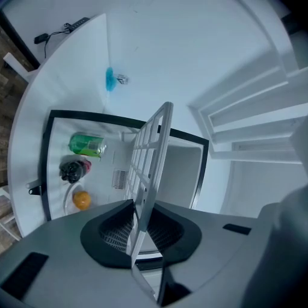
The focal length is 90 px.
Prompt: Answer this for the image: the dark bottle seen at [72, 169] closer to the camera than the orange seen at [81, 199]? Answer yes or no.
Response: Yes

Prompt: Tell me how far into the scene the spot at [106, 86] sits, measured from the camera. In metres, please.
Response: Estimated at 0.51 m.

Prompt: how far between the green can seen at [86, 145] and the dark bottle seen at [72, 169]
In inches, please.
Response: roughly 3 in

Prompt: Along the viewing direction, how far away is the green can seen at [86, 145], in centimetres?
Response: It's about 21 cm away.

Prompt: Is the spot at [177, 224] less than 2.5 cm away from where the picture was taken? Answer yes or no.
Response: No

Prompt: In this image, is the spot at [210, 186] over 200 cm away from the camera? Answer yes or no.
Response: No

